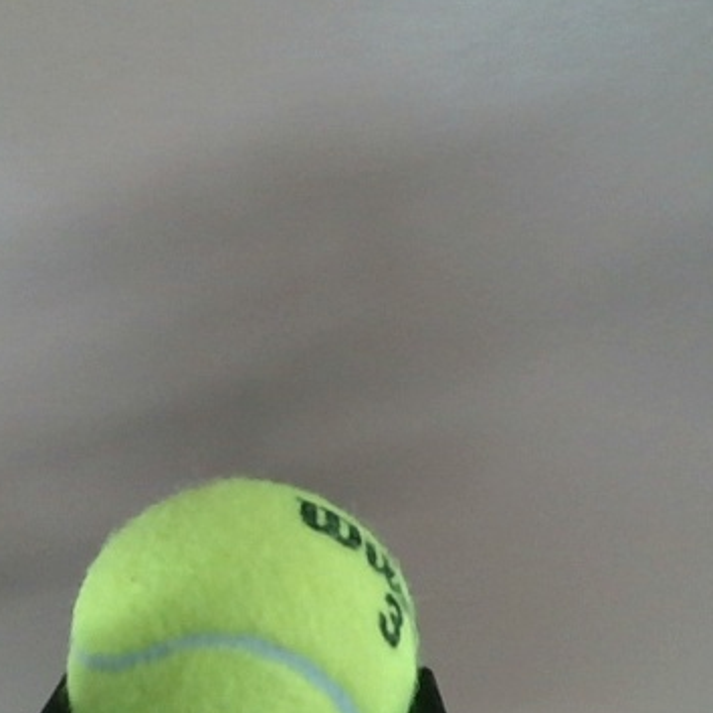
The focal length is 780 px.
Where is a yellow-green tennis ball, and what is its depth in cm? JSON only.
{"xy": [243, 661], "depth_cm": 12.0}
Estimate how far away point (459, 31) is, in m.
0.25
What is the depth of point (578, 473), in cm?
30.8
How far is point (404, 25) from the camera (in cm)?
25.3
